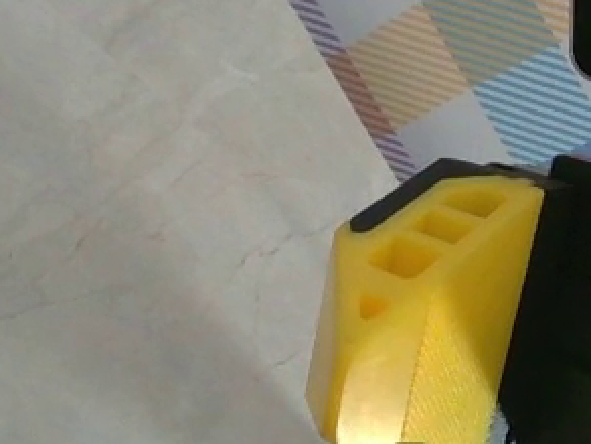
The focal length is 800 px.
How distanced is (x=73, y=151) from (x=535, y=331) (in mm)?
342

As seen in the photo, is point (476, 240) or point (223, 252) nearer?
point (476, 240)

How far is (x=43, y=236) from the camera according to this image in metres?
0.425

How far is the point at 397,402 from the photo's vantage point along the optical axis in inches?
5.05

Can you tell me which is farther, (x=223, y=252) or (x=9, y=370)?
(x=223, y=252)

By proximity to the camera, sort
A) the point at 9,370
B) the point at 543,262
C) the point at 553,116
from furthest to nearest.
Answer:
1. the point at 553,116
2. the point at 9,370
3. the point at 543,262

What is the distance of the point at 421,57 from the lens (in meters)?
0.698

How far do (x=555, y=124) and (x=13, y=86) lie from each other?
0.433 meters

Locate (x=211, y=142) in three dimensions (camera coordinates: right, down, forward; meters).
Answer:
(-0.053, -0.052, 0.536)

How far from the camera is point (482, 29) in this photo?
66.0 centimetres

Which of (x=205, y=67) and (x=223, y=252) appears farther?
(x=205, y=67)

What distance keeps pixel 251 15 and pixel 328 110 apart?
0.317ft

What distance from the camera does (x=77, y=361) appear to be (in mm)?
413

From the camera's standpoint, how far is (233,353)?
48.4 cm

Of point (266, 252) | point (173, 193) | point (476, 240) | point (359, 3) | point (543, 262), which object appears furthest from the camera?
point (359, 3)

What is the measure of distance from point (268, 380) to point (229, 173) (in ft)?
0.451

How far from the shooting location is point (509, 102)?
0.677m

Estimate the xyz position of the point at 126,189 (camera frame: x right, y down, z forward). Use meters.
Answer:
(-0.094, -0.019, 0.472)

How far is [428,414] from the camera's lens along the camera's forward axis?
5.42 inches

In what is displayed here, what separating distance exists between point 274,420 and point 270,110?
22.7 centimetres

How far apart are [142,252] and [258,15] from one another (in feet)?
0.810

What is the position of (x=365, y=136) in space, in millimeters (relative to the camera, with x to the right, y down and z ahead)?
(61, -73, 676)

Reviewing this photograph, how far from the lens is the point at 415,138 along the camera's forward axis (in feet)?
2.414
